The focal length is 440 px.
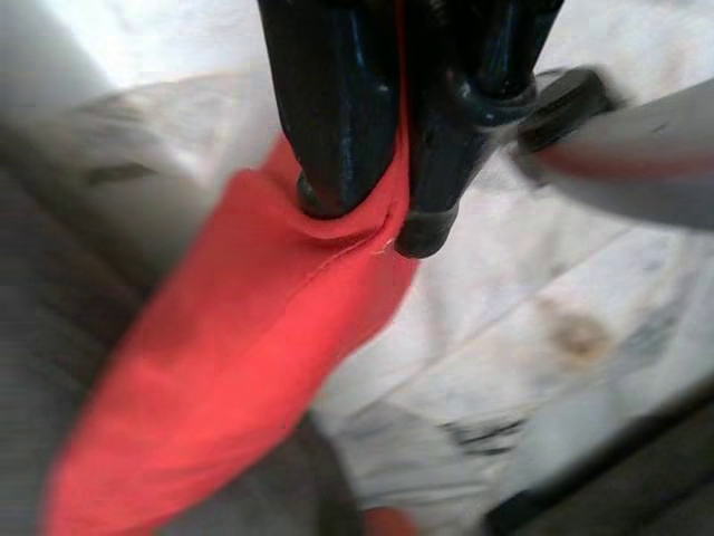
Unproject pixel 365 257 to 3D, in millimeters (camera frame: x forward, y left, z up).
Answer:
(79, -1, 1)

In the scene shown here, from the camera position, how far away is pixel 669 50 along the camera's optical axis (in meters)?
0.721

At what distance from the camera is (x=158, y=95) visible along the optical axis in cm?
60.3

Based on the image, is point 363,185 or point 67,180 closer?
point 363,185

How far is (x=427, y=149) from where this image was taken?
6.3cm

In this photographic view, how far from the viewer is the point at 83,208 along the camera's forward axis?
697 mm

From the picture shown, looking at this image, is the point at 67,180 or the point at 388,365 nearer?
the point at 67,180

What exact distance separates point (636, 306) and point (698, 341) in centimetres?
22.6

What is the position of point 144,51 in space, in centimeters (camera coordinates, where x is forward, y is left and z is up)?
(57.8, 28.5, 28.3)

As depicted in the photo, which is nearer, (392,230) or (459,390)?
(392,230)

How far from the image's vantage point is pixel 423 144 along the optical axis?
0.063 meters

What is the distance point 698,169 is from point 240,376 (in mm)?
263

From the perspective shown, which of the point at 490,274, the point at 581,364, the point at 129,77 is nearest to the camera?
the point at 129,77

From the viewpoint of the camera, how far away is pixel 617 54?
706mm

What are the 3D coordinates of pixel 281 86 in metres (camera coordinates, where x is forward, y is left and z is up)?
(0.060, 0.011, 0.024)

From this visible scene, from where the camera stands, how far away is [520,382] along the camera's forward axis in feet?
3.056

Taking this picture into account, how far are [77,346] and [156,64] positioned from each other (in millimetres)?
418

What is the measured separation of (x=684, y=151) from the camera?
254mm

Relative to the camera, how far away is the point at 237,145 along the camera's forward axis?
648mm

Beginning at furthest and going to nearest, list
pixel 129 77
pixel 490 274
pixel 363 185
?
pixel 490 274 → pixel 129 77 → pixel 363 185

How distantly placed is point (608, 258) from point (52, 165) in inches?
38.74

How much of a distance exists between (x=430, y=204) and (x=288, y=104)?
27 millimetres
